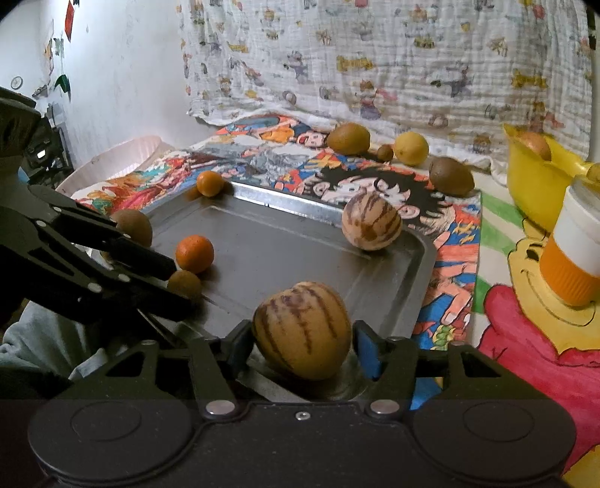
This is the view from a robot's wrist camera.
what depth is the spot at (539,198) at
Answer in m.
Roughly 0.243 m from the viewpoint.
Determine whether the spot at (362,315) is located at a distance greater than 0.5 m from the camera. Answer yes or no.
No
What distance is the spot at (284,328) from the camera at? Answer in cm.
The spot at (284,328) sits about 11.7 cm away.
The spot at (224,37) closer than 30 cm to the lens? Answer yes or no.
No
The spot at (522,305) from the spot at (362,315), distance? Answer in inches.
My estimate is 5.9 in.
